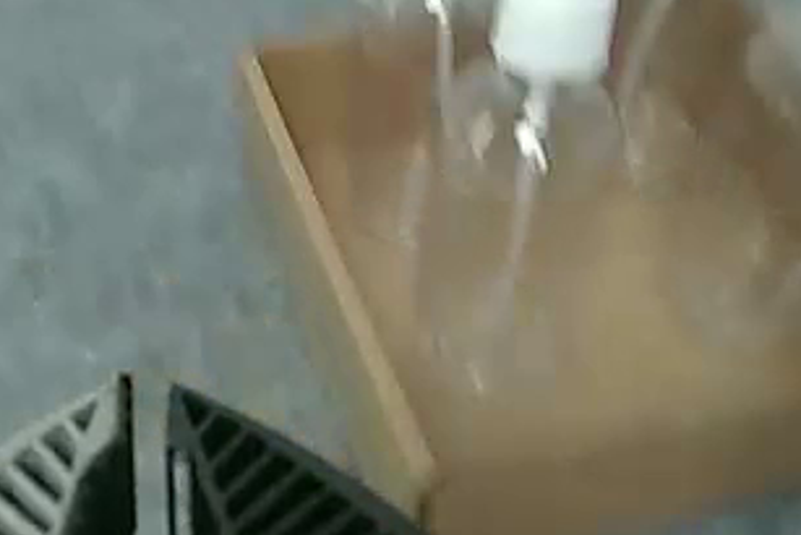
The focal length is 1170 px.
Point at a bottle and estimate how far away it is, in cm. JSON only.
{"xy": [528, 147], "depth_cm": 25.2}
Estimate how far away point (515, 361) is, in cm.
31.7
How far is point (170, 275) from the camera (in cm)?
34.9
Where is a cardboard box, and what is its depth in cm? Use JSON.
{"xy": [666, 429], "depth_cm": 24.7}
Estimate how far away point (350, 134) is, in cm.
37.6
